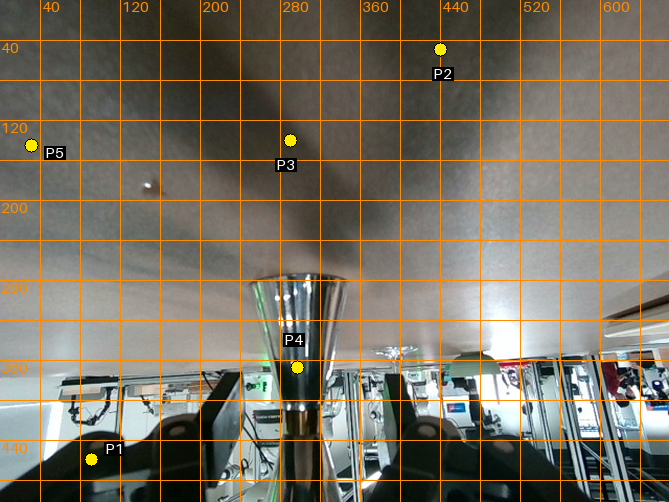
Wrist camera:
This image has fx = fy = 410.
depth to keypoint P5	6 cm
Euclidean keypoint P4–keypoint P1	7 cm
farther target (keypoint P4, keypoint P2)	keypoint P4
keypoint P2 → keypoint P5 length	6 cm
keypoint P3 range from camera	7 cm
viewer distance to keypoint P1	10 cm
